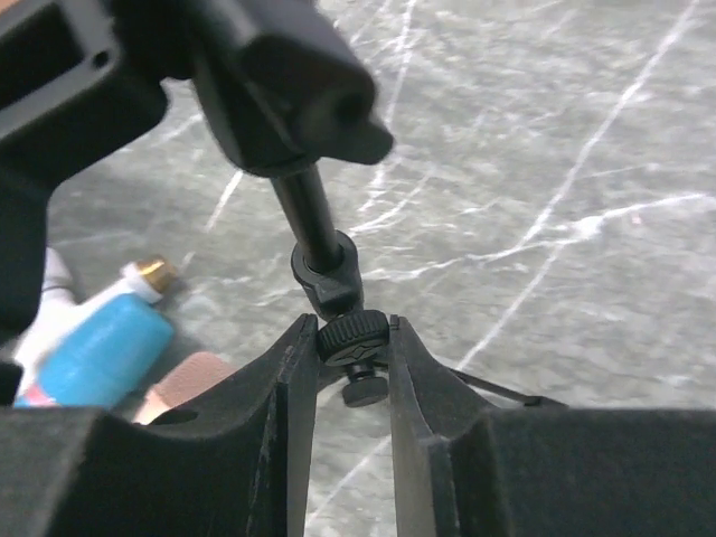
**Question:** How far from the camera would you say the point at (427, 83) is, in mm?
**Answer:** Relative to the camera, the point at (427, 83) sits at a depth of 360mm.

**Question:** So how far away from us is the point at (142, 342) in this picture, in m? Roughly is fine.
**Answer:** The estimated depth of the point at (142, 342) from the camera is 0.26m.

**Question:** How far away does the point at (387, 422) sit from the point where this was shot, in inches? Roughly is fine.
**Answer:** The distance between the lens and the point at (387, 422) is 11in.

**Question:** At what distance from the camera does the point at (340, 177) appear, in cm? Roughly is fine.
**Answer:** The point at (340, 177) sits 33cm from the camera.

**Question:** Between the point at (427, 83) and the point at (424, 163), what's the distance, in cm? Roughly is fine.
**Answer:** The distance of the point at (427, 83) from the point at (424, 163) is about 7cm.

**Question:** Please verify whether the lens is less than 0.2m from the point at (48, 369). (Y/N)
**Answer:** N

